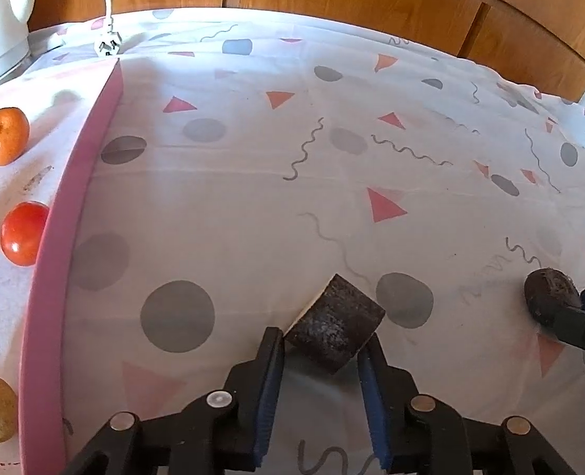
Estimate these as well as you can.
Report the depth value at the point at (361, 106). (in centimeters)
About 27.0 cm.
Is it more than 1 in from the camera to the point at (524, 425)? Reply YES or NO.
YES.
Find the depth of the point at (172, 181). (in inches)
About 6.6 in.
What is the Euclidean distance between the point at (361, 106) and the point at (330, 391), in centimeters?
About 24.3 cm.
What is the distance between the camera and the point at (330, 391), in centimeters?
About 11.0 cm.
